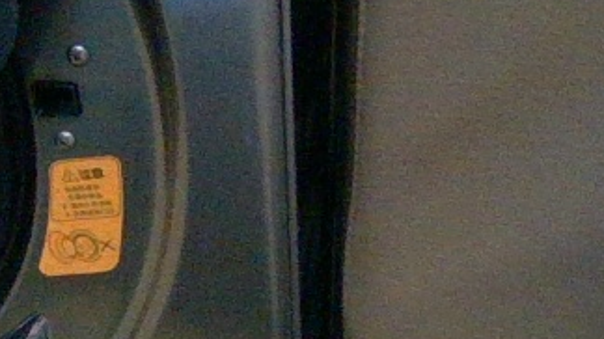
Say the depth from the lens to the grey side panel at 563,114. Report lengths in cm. About 29.6 cm from the camera.
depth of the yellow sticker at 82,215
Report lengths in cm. The camera is 31.9 cm from the yellow sticker at 82,215.
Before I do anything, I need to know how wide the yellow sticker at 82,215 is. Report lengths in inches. Just about 1.4 in.
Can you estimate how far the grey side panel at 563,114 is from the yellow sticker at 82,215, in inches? Straight line: 8.0 in.
